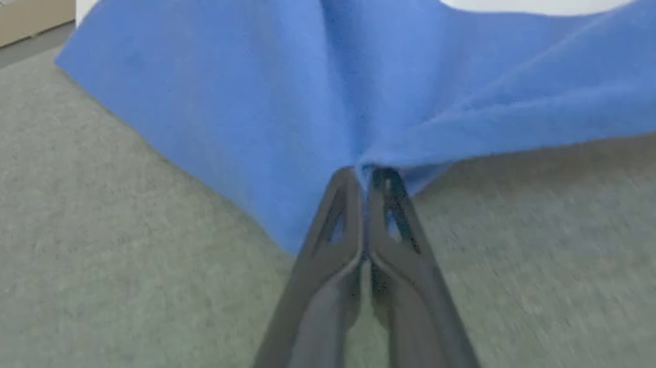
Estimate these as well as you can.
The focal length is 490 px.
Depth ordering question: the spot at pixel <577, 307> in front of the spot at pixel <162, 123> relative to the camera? yes
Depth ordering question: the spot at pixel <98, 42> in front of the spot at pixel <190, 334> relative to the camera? no
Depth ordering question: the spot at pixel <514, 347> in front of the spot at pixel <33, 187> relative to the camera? yes
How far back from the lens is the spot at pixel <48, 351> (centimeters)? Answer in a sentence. The spot at pixel <48, 351> lies at roughly 15.4 centimeters from the camera.
